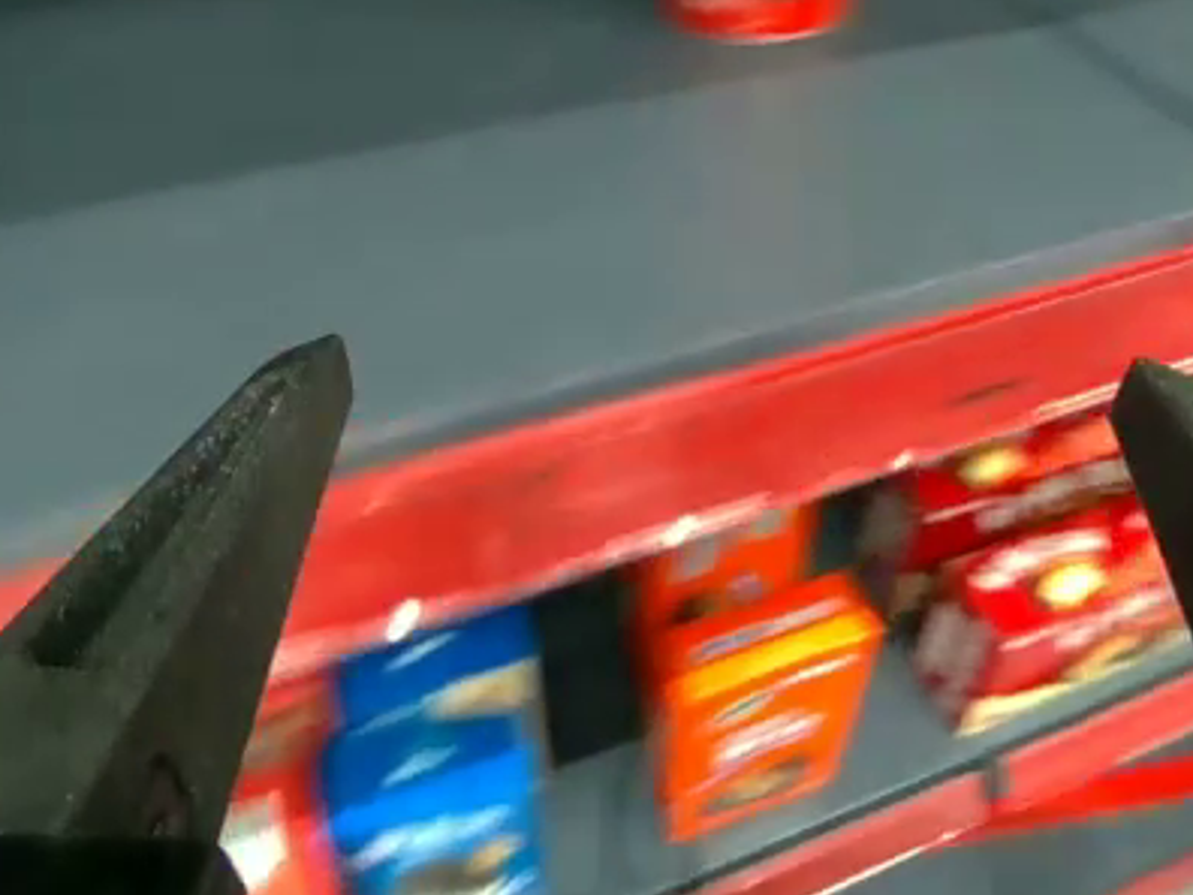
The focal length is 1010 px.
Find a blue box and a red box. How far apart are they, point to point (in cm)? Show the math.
Blue box: at (423, 775), depth ~ 47.5 cm
Red box: at (1052, 604), depth ~ 57.2 cm
Difference in the image plane ~ 34.3 cm
Depth difference = 57.2 - 47.5 = 9.7 cm
Distance = sqrt(difference in the image plane**2 + depth difference**2) = sqrt(34.3**2 + 9.7**2) = 35.6 cm
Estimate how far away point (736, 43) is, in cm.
37.7
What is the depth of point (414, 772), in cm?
47.5
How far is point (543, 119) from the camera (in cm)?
33.9
